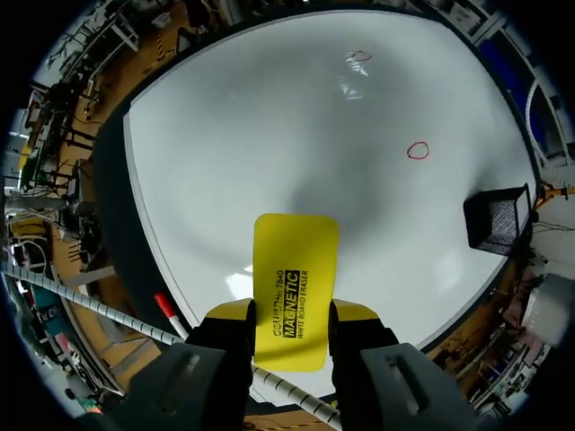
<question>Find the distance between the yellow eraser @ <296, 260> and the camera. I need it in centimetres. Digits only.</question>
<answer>9.7</answer>
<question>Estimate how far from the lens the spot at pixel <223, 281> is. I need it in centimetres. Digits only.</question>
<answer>19.6</answer>
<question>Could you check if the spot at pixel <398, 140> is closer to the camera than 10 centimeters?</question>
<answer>No.</answer>
